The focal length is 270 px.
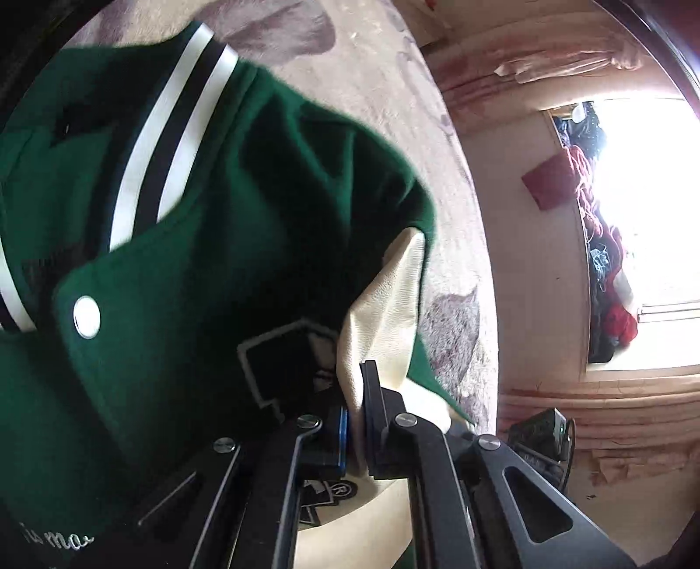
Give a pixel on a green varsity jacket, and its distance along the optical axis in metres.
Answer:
(228,228), 0.123 metres

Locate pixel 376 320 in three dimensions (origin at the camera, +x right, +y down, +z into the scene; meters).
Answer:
(0.011, 0.011, 0.115)

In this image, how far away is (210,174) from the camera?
11.5cm

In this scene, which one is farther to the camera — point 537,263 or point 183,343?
point 537,263

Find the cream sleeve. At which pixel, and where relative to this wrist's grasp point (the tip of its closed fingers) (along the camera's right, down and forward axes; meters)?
(385, 306), offset (0.016, -0.030, -0.013)

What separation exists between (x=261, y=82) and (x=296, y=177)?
0.071 m

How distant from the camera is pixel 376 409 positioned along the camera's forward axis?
0.084 metres

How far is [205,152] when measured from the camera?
0.112m

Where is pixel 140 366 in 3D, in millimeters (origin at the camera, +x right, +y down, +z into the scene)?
(-100, 34, 95)

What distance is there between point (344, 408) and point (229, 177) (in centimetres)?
12.3

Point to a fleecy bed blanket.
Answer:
[367,61]

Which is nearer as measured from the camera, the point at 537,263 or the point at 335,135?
the point at 335,135

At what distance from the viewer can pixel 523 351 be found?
1139mm

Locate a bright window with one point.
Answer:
(647, 197)

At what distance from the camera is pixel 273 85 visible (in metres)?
0.124

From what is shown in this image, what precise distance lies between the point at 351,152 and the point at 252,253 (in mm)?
84

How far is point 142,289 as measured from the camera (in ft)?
0.316

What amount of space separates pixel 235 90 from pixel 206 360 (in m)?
0.154

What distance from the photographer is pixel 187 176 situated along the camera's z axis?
109 millimetres

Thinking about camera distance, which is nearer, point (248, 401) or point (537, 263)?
point (248, 401)

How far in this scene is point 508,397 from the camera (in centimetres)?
117.7
